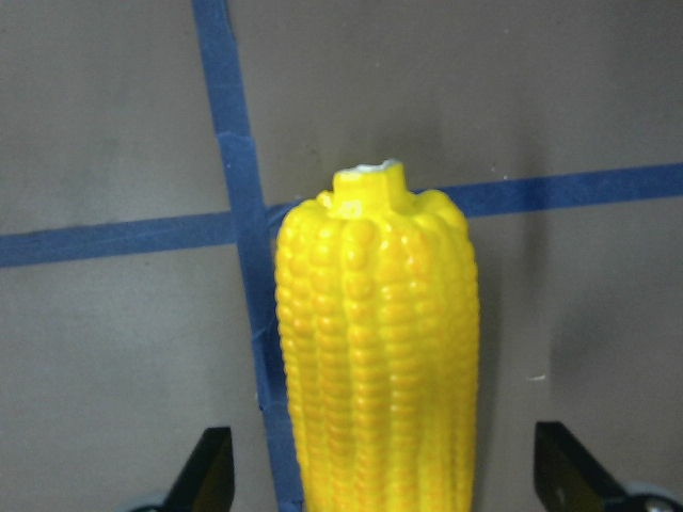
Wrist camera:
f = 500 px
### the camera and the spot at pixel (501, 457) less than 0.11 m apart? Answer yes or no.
No

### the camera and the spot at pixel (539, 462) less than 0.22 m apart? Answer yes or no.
Yes

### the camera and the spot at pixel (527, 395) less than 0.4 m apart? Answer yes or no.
Yes

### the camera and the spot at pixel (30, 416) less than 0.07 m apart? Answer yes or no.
No

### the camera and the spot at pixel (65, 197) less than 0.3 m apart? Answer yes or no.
Yes

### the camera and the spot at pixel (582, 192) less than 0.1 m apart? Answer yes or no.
No

